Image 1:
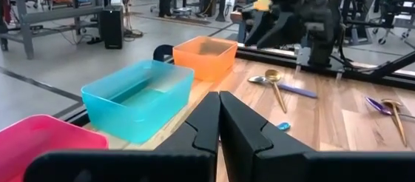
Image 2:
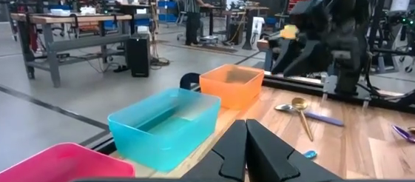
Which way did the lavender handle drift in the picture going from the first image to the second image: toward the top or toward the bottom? toward the bottom
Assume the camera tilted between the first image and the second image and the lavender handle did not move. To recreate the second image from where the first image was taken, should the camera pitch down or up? up
